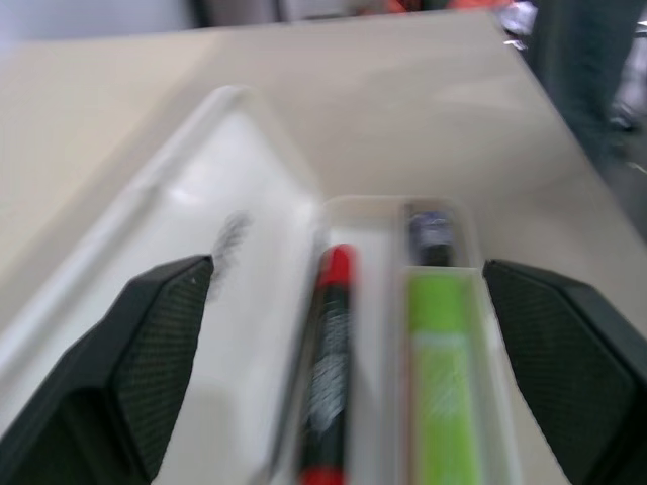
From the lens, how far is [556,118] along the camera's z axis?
32.2cm

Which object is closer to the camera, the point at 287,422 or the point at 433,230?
the point at 287,422

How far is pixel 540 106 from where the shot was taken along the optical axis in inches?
13.34

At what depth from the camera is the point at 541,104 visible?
1.121 ft

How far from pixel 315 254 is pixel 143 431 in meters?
0.161

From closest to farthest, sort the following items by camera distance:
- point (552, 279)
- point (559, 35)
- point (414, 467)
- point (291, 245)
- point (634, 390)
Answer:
1. point (634, 390)
2. point (552, 279)
3. point (414, 467)
4. point (291, 245)
5. point (559, 35)

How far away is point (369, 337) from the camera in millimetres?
183

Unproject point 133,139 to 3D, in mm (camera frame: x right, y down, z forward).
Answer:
(-169, -95, 359)

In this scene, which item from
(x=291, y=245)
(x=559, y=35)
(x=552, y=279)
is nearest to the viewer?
(x=552, y=279)

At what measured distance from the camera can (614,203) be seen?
0.241m

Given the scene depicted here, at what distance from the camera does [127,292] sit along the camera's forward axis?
0.235 feet

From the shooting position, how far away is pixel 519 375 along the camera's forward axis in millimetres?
85

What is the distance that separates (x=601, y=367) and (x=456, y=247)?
0.518 ft

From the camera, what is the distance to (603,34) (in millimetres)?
845

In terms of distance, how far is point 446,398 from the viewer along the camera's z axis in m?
0.152

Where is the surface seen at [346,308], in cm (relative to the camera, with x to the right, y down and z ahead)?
(1.1, 2.9, 18.3)

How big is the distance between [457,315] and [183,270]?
0.439 feet

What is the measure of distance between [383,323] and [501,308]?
9.9 cm

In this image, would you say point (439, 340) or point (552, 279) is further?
point (439, 340)

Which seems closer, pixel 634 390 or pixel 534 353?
pixel 634 390

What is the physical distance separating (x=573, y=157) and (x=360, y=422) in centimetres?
24.4

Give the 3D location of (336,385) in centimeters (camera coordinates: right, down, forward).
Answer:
(0.6, 5.5, 15.6)
